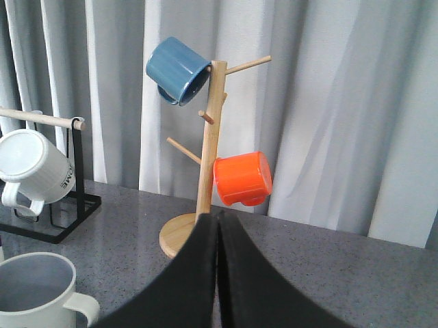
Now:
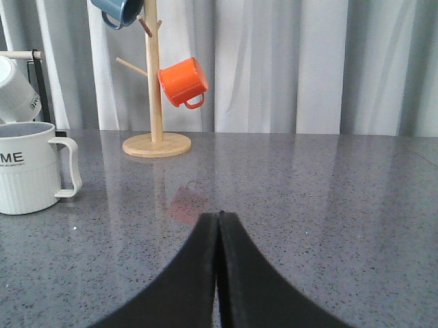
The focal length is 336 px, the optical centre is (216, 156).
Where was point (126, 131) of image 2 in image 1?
[168, 197]
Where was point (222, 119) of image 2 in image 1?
[279, 204]
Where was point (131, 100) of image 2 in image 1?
[178, 162]
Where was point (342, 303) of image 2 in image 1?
out of view
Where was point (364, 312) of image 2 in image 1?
out of view
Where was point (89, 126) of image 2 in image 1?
[129, 181]
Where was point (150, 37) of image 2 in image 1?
[210, 125]
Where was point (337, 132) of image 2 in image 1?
[422, 246]
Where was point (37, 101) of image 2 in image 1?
[70, 177]
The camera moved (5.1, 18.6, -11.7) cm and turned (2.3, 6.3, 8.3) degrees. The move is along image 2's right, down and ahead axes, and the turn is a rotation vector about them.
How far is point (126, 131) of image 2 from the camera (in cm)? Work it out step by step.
In image 1: (168, 197)
Lens distortion: small
With the camera's turn undone = (168, 197) rotated by (-2.3, -6.3, -8.3) degrees = (137, 221)
Shift in y = 221 - 131 = 90 px
Pixels from centre = 221 - 156 = 65 px
Depth = (focal length * move down - pixels from centre * move ahead) / shift = (336 * 18.6 - 65 * (-11.7)) / 90 = (6249.6 - (-760.5)) / 90 = 7010.1 / 90 = 77.9 cm
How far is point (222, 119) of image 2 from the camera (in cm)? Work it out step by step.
In image 1: (279, 204)
Lens distortion: small
With the camera's turn undone = (279, 204) rotated by (-2.3, -6.3, -8.3) degrees = (249, 210)
Shift in y = 210 - 119 = 91 px
Pixels from centre = 210 - 156 = 54 px
Depth = (focal length * move down - pixels from centre * move ahead) / shift = (336 * 18.6 - 54 * (-11.7)) / 91 = (6249.6 - (-631.8)) / 91 = 6881.4 / 91 = 75.6 cm
